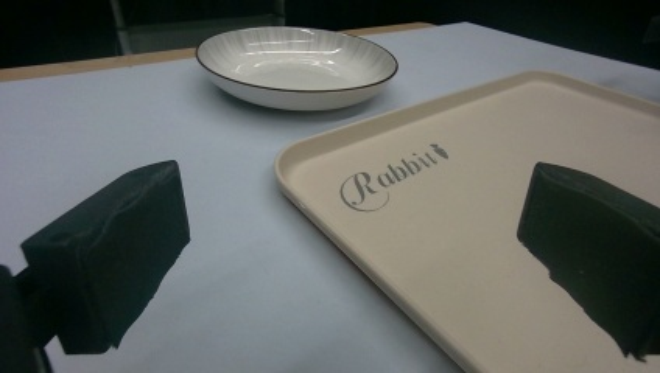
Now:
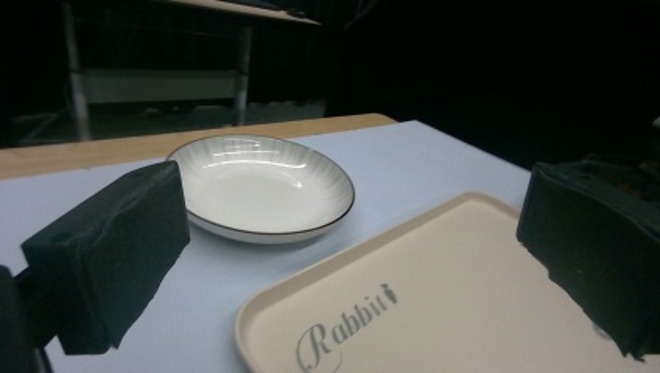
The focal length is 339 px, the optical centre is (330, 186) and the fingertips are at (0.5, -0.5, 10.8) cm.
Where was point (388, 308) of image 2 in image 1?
[438, 162]
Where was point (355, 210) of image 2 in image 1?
[400, 90]
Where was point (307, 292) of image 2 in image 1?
[350, 148]
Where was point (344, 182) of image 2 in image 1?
[387, 58]
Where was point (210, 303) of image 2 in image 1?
[251, 156]
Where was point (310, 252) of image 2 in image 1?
[352, 118]
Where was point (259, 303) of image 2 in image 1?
[299, 151]
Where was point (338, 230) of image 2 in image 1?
[382, 104]
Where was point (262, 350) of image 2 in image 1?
[304, 189]
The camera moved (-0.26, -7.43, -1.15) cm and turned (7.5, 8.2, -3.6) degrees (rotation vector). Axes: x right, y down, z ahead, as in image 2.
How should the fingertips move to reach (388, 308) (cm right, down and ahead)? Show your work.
In image 1: (438, 162)
Lens distortion: small
Without the rotation = (438, 162) rotated by (-7.5, -8.2, 3.6) degrees = (386, 212)
Shift in y = 212 - 308 = -96 px
Pixels from centre = 212 - 186 = 26 px
Depth = (focal length · move down - pixels from centre · move ahead) / shift = (339 · (-7.43) - 26 · (-1.15)) / (-96) = (-2518.77 - (-29.9)) / (-96) = -2488.87 / (-96) = 25.9 cm
Right of the camera = (x - centre x) · depth / focal length = (388 - 330) · 25.9 / 339 = 4.4 cm
Down from the camera = (y - centre y) · depth / focal length = (308 - 186) · 25.9 / 339 = 9.3 cm
From the fingertips = (right, down, depth) - fingertips = (4.4, 9.3, 25.9) - (0.5, -0.5, 10.8) = (3.9, 9.8, 15.1) cm
Between the fingers? no
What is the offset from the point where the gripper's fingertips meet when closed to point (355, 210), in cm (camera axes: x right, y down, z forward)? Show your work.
In image 1: (400, 90)
Lens distortion: small
Without the rotation = (400, 90) rotated by (-7.5, -8.2, 3.6) degrees = (354, 141)
Shift in y = 141 - 210 = -69 px
Pixels from centre = 141 - 186 = -45 px
Depth = (focal length · move down - pixels from centre · move ahead) / shift = (339 · (-7.43) - (-45) · (-1.15)) / (-69) = (-2518.77 - 51.75) / (-69) = -2570.52 / (-69) = 37.3 cm
Right of the camera = (x - centre x) · depth / focal length = (355 - 330) · 37.3 / 339 = 2.8 cm
Down from the camera = (y - centre y) · depth / focal length = (210 - 186) · 37.3 / 339 = 2.6 cm
From the fingertips = (right, down, depth) - fingertips = (2.8, 2.6, 37.3) - (0.5, -0.5, 10.8) = (2.3, 3.1, 26.5) cm
Between the fingers? no
